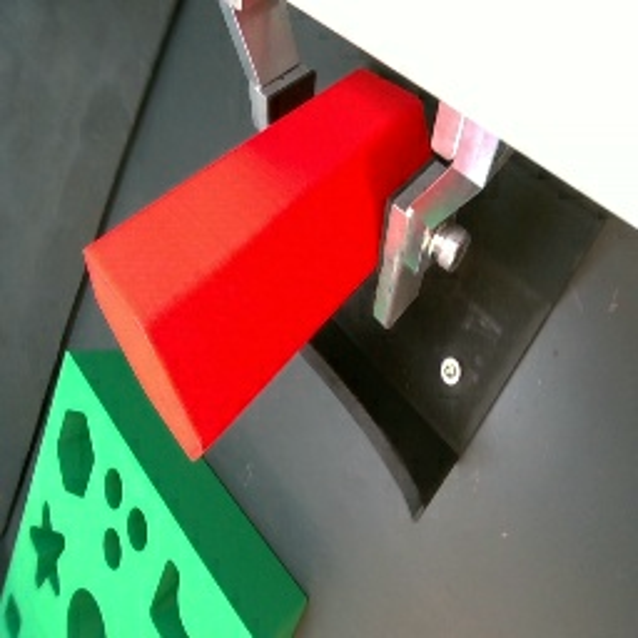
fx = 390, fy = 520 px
For this image, determine the depth of the surface at x=135, y=539. No need to be exact. Spell it out.
twenty-seven centimetres
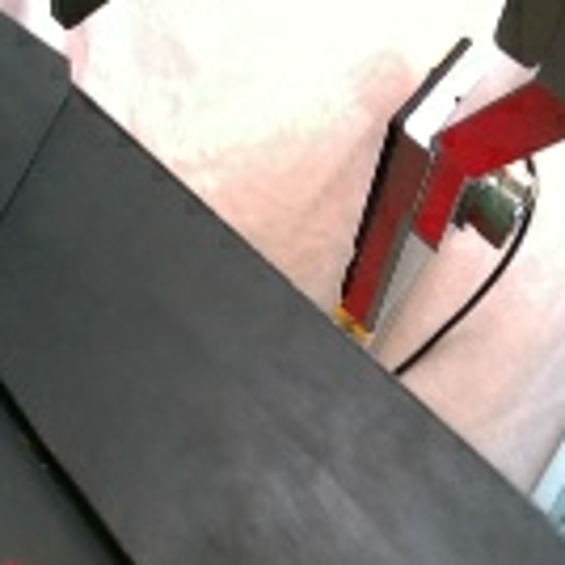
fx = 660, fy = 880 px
For this image, determine the depth of the surface at x=280, y=145. No need to be exact. Spell it out.
sixty-three centimetres
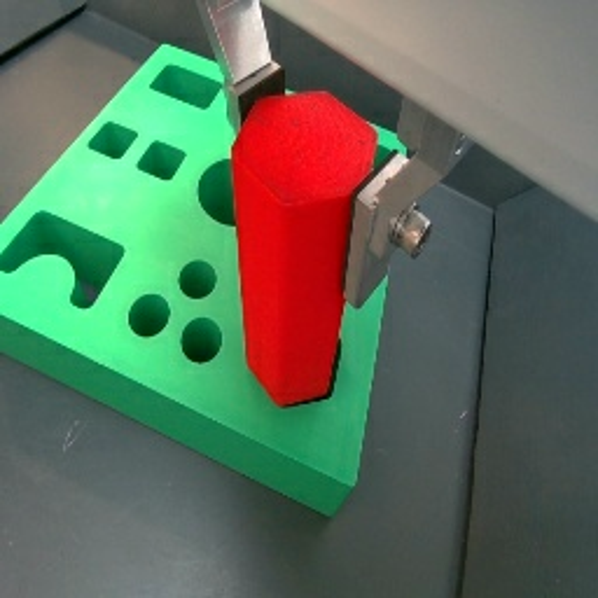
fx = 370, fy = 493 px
For this image, determine the depth of the surface at x=433, y=346. No need to be exact. Spell it out.
twenty-eight centimetres
